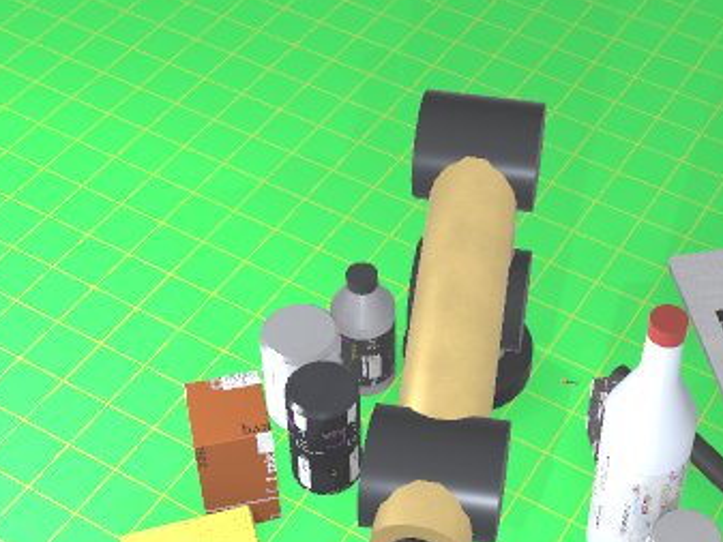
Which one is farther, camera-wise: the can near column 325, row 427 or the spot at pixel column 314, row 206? the spot at pixel column 314, row 206
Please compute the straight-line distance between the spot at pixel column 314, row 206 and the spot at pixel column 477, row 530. 2.0 ft
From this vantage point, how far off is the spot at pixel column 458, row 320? 3.8 ft
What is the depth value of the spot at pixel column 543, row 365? 4.7 ft
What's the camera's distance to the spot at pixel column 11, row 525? 4.4 ft
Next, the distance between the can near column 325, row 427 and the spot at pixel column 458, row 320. 0.6 ft
